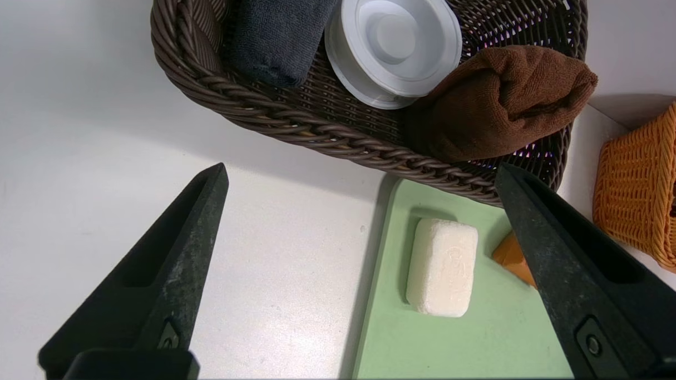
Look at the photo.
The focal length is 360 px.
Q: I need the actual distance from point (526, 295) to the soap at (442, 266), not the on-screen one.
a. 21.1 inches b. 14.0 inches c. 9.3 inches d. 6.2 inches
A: d
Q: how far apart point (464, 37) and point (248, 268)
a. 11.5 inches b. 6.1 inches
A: a
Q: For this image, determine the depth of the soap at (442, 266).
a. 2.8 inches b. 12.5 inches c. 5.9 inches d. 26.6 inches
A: b
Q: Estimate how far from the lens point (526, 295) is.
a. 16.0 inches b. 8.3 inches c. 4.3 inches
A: a
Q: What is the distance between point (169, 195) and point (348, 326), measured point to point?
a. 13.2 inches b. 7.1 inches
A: b
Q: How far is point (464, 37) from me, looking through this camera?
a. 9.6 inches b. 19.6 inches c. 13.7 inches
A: c
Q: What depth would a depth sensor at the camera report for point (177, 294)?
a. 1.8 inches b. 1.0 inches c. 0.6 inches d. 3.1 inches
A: d
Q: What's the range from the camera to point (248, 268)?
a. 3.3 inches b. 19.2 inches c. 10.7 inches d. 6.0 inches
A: c
